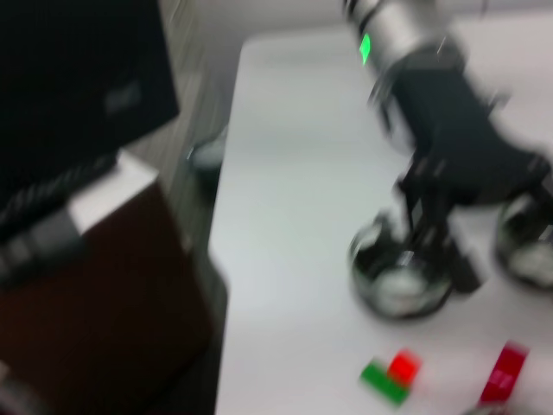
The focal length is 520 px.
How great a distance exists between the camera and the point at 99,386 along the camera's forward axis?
1001 millimetres

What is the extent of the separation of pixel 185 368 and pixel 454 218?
91.4 cm

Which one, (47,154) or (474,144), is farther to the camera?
(47,154)

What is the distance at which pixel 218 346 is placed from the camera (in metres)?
1.277

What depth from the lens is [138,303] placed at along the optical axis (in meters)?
0.975

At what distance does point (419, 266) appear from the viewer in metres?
0.425

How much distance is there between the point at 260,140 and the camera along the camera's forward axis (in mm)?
578

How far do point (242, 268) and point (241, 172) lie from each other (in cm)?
12.8

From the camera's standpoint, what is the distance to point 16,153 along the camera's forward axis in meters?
0.706

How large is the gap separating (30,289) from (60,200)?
0.149m

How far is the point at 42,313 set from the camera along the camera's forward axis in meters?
0.810

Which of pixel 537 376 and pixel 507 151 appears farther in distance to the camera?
pixel 537 376

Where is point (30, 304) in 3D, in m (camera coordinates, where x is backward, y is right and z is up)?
(-0.784, -0.373, -0.140)

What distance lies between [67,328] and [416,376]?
2.207ft

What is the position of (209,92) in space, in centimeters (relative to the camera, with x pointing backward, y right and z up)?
(-207.9, -28.7, 47.0)

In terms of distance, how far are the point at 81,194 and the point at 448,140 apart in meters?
0.710

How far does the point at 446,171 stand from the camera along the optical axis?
28.6 centimetres

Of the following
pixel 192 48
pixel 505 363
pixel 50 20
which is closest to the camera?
pixel 505 363

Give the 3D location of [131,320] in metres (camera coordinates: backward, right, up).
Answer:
(-0.983, -0.280, -0.205)

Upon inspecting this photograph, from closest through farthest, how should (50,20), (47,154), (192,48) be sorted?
(50,20)
(47,154)
(192,48)

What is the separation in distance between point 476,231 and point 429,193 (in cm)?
17.8

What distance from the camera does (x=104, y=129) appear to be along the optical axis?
2.499ft

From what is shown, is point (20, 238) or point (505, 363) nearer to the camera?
point (505, 363)
